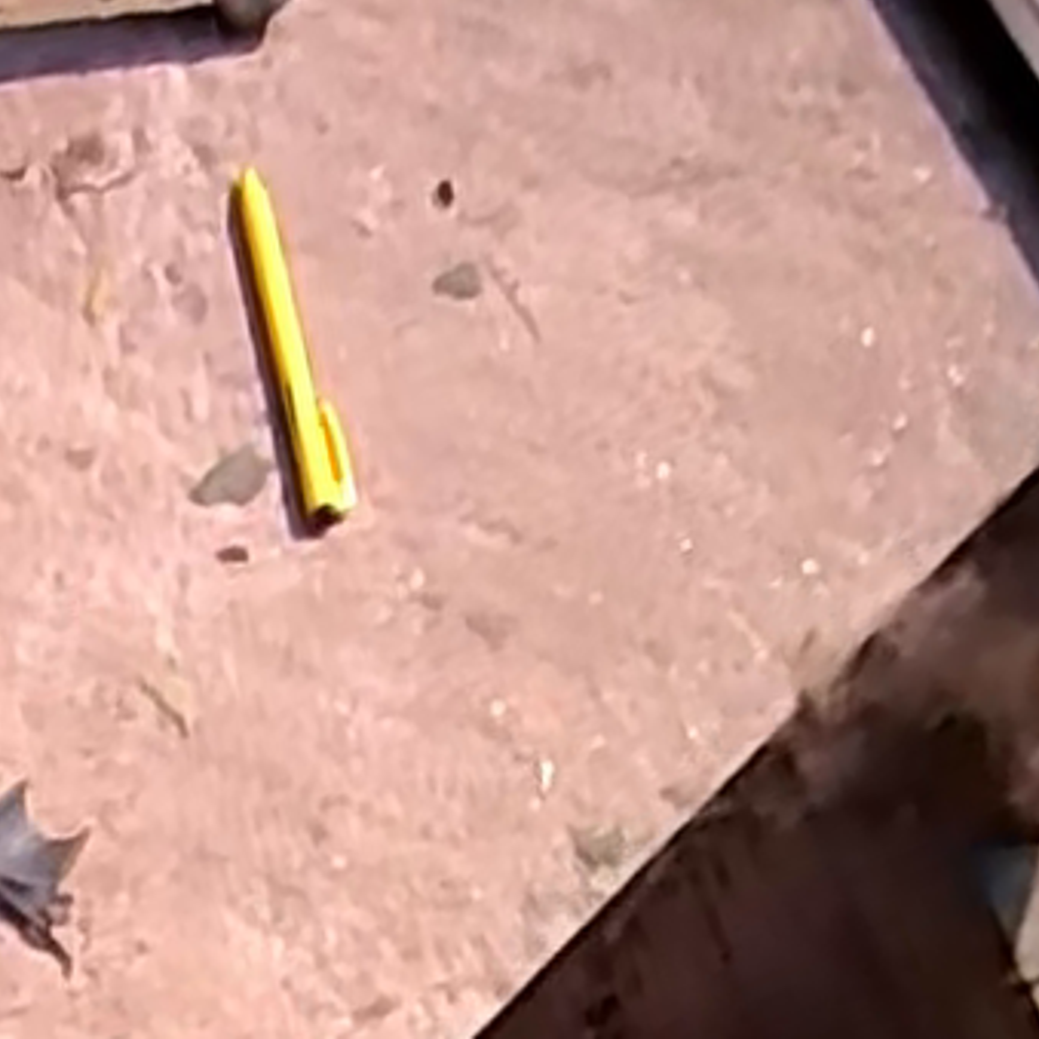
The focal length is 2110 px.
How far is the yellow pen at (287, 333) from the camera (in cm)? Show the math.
Edge pixels: (249, 167), (335, 523)
Physical size across the view ≈ 10.7 cm
Size in the image = √((335 - 249)² + (523 - 167)²) = 366 px
Depth = focal length · physical size / size in the image = 2110 · 10.7 / 366 = 61.7 cm
